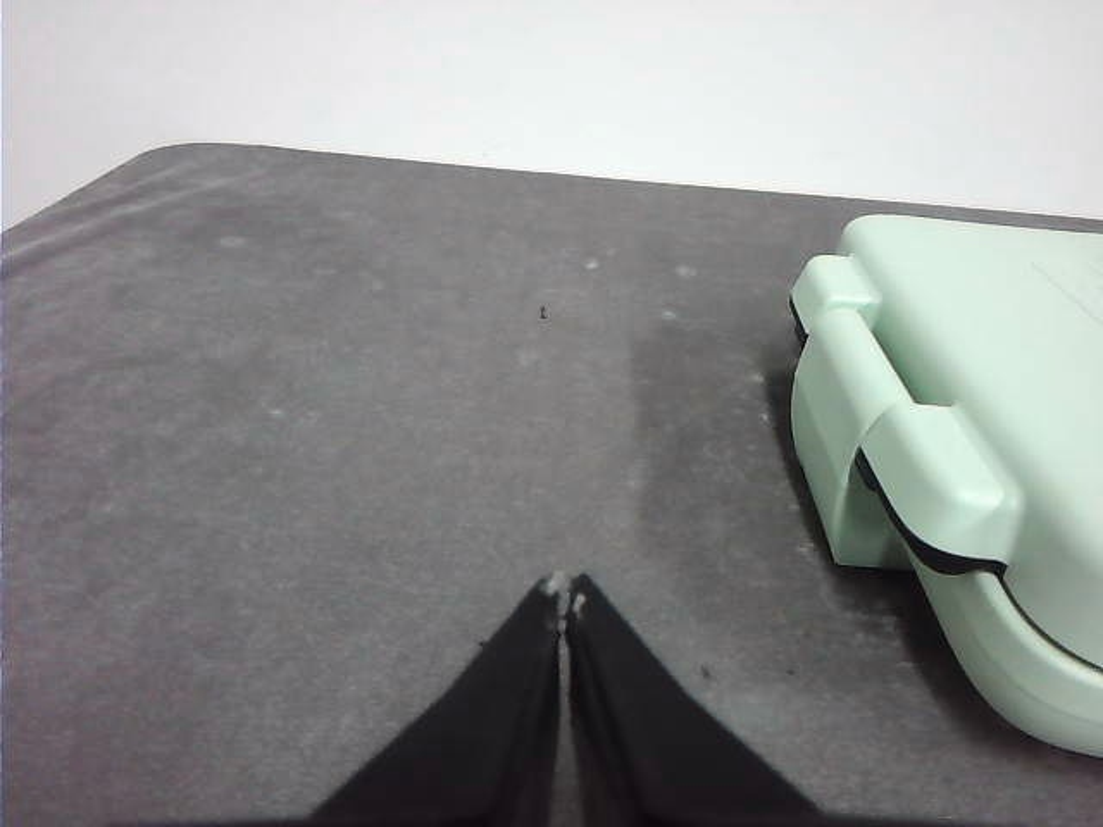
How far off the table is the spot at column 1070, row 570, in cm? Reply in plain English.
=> It's 8 cm up.
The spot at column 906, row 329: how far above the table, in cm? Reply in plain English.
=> It's 8 cm up.
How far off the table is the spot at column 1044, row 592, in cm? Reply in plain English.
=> It's 7 cm up.
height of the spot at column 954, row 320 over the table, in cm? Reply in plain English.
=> It's 9 cm up.
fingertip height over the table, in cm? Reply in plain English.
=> The drop is 11 cm.
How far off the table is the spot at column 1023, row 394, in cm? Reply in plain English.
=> Its height is 9 cm.
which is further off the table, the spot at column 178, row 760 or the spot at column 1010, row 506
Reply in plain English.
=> It's the spot at column 1010, row 506.
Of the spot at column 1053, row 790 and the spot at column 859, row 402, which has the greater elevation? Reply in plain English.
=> It's the spot at column 859, row 402.
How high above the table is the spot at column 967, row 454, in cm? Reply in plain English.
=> Its height is 8 cm.
